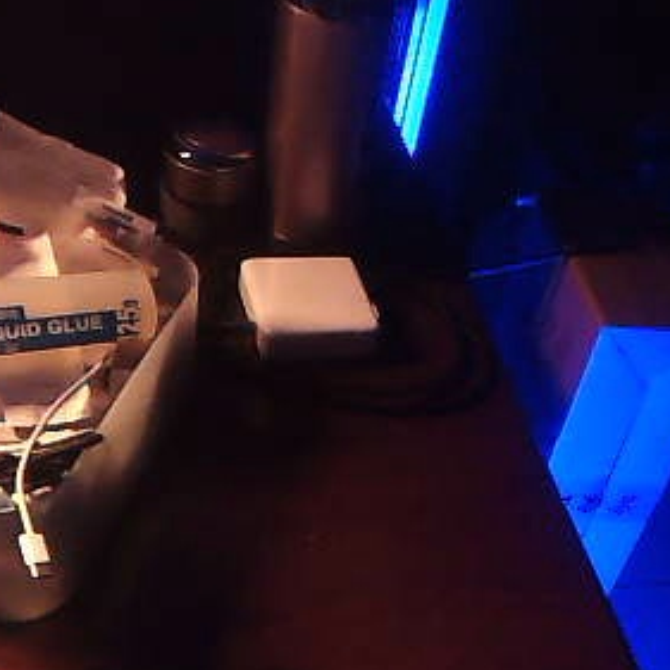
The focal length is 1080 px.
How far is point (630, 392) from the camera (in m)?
0.823
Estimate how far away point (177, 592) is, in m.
0.573
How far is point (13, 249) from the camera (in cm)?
60.6
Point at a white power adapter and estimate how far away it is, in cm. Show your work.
Pixel: (308, 304)
Opposite edges: (246, 308), (375, 308)
Size in the image = 375 − 246 = 129 px
True size ≈ 8.4 cm
Distance = focal length × true size ÷ size in the image = 1080 × 8.4 ÷ 129 = 70.3 cm
